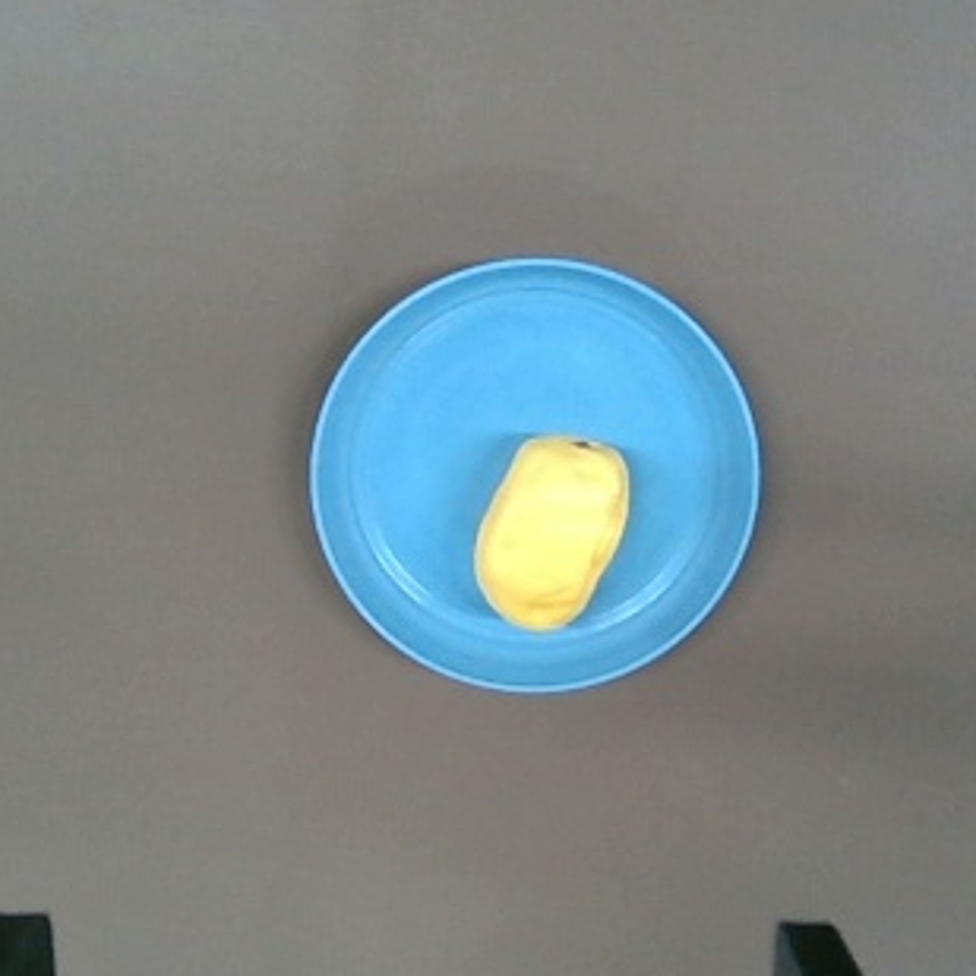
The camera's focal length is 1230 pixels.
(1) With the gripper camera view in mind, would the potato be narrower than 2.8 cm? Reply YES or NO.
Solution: NO
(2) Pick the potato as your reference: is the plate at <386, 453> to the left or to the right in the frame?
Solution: left
